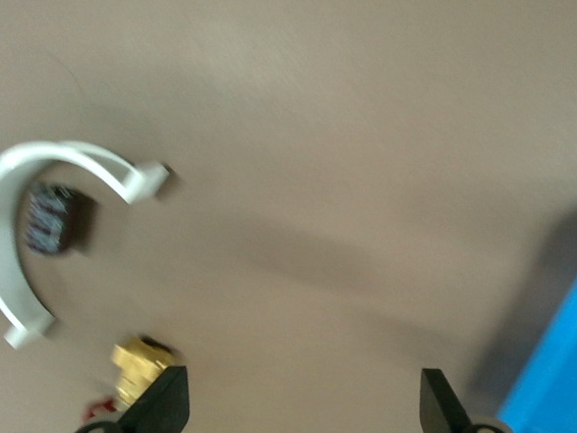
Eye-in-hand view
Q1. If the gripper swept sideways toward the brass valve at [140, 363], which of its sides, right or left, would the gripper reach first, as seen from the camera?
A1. right

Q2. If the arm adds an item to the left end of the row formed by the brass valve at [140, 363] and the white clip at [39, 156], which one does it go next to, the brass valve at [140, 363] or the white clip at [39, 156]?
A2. the white clip

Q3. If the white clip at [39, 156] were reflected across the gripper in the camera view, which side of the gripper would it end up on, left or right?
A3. right

